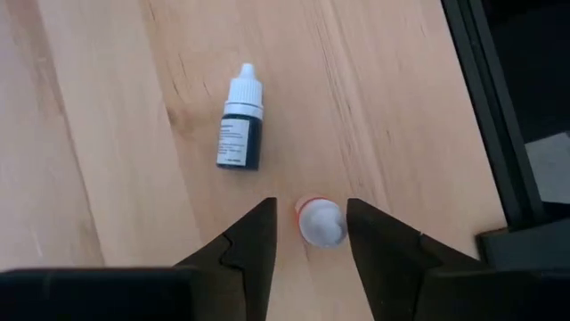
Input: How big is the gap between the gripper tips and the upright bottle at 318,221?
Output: 0.008 meters.
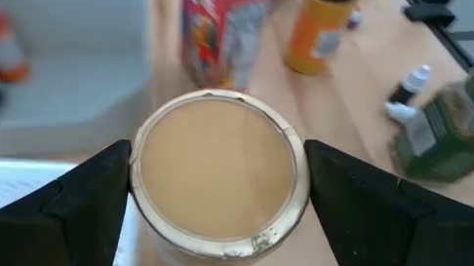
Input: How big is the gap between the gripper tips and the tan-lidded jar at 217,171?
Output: 0.009 meters.
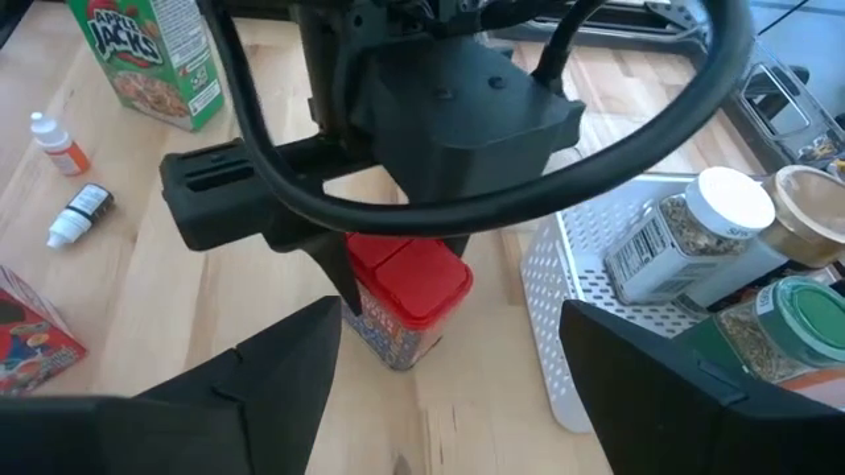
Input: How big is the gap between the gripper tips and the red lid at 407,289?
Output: 0.103 meters.
